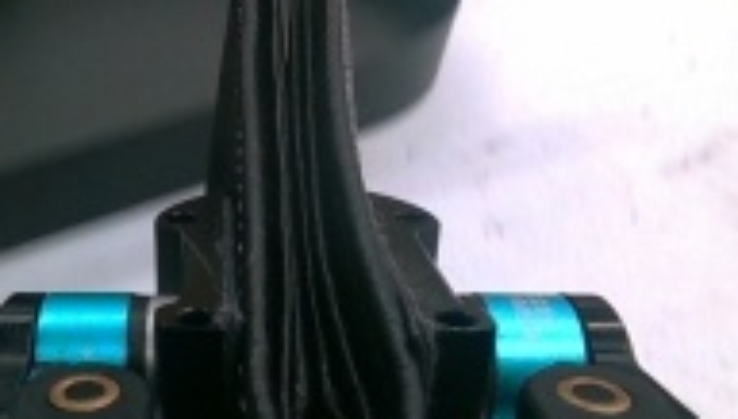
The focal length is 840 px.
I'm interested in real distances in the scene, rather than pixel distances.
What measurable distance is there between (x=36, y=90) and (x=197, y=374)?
0.21m

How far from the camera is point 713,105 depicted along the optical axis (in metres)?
0.34

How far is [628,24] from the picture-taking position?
38.1 cm

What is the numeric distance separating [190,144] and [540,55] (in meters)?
0.17

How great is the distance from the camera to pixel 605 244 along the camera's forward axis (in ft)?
0.86

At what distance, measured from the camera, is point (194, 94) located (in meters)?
0.28

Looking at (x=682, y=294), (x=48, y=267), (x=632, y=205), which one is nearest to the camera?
(x=48, y=267)

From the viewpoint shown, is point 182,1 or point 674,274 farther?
point 182,1

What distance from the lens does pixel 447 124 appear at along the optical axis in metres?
0.30

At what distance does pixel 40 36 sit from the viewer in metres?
0.29

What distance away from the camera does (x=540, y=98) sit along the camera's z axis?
320 mm

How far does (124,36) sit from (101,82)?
32 mm

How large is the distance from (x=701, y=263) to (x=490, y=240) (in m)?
0.06

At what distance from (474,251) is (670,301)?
54mm

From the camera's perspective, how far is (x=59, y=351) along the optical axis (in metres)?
0.09

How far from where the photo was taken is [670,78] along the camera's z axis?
13.73 inches

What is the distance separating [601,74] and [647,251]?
0.10m

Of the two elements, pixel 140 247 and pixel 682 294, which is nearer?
pixel 140 247

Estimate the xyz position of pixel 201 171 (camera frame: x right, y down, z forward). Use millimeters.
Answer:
(-49, -11, 239)

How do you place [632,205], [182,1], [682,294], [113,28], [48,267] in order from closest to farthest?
1. [48,267]
2. [682,294]
3. [632,205]
4. [113,28]
5. [182,1]

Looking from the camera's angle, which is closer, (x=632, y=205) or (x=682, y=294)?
(x=682, y=294)

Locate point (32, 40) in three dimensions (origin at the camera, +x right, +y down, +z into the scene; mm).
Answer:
(-121, -61, 287)

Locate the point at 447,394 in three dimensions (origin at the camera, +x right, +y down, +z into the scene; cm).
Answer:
(0.7, 1.8, 8.5)
